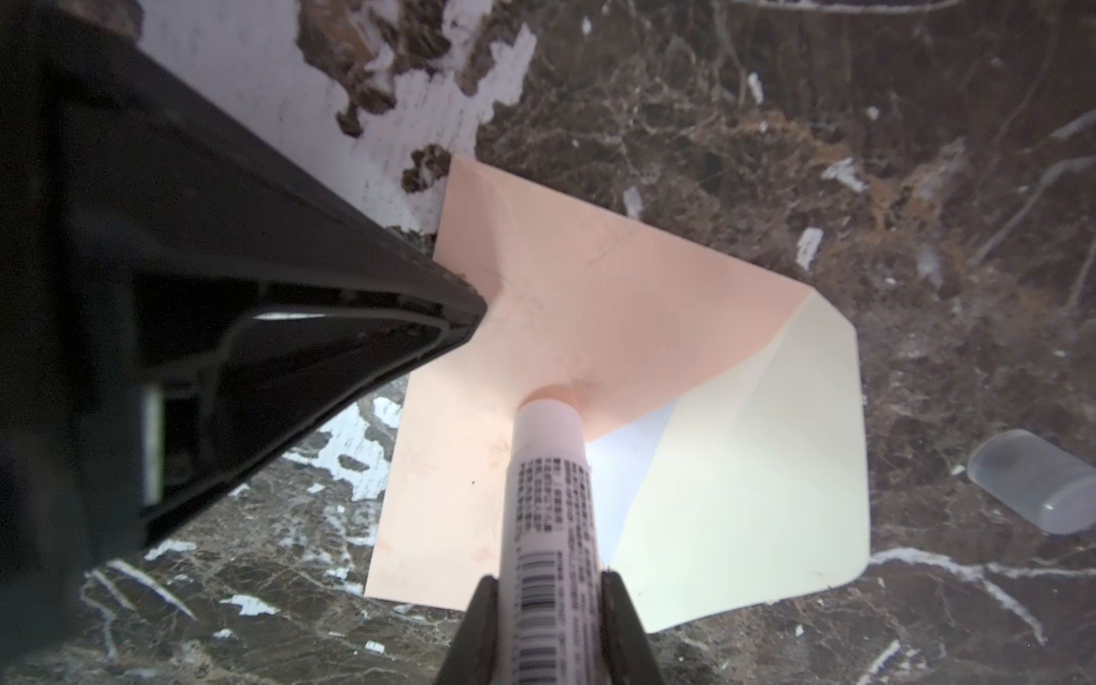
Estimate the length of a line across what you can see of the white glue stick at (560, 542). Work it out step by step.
Actual size ≈ 2.1 cm
Opposite edges: (502, 542), (595, 542)
Apparent size = 595 − 502 = 93 px
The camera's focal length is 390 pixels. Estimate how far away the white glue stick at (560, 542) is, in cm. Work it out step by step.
Distance = focal length × actual size / apparent size = 390 × 2.1 / 93 = 8.8 cm
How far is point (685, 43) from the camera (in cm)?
9.4
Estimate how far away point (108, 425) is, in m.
0.04
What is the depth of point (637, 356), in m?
0.12
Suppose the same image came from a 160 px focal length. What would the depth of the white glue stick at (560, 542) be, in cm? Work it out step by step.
Distance = focal length × actual size / apparent size = 160 × 2.1 / 93 = 3.6 cm
